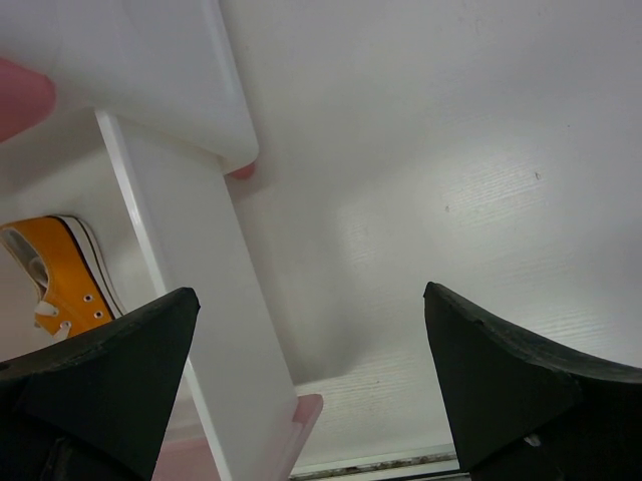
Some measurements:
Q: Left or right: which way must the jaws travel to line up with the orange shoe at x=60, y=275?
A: Left.
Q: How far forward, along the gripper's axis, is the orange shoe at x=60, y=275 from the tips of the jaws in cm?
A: Approximately 14.7 centimetres.
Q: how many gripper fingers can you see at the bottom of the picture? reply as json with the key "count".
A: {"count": 2}
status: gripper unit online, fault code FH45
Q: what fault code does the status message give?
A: the fault code is FH45.
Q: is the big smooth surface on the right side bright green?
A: no, that surface is a pale grey or white.
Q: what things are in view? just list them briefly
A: a shoe, a white and pink rack or shelf, a pale surface, two gripper fingers
